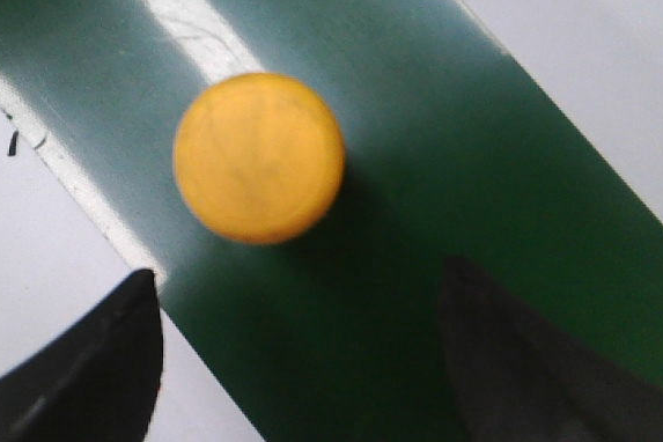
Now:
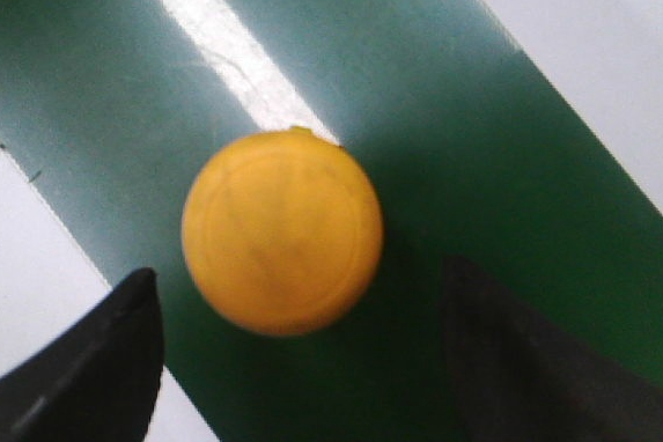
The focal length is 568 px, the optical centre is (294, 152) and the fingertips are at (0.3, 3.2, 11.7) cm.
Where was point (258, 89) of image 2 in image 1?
[240, 59]
